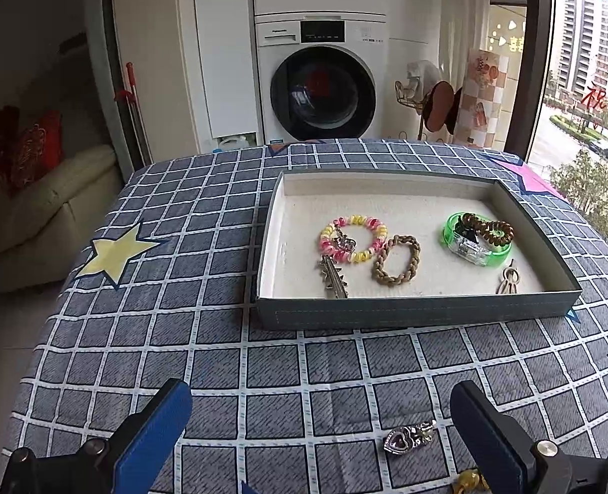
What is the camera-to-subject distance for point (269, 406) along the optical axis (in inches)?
7.08

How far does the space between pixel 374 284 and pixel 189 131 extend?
1108 millimetres

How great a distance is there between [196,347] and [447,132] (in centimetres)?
135.3

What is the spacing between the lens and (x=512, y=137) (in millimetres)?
1053

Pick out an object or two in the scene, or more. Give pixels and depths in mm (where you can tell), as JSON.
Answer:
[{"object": "brown braided band", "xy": [397, 259]}, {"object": "brown spiral hair tie", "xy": [487, 228]}, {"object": "checked tabletop", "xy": [196, 261], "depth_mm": 301}, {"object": "pink-and-yellow bead bracelet", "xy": [355, 239]}, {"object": "shallow grey tray", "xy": [416, 312], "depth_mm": 209}, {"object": "silver spiked clip", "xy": [334, 278], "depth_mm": 255}]

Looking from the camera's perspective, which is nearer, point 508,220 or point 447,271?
point 447,271

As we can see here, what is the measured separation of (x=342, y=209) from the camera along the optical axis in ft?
1.149

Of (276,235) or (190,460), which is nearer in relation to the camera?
(190,460)

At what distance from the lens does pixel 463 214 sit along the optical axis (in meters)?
0.309

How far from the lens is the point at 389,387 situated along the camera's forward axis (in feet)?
0.598

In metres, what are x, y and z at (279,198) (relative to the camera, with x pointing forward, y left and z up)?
(0.347, 0.028, 0.055)

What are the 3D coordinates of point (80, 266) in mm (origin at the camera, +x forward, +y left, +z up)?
(309, 275, -12)

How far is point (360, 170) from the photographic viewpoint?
1.198 feet

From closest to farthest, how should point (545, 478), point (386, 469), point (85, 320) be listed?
point (545, 478) → point (386, 469) → point (85, 320)

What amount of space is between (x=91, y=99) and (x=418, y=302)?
5.007 ft

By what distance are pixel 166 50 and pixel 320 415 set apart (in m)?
1.225

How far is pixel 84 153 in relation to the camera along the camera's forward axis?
38.18 inches

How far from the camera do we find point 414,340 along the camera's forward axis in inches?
8.41
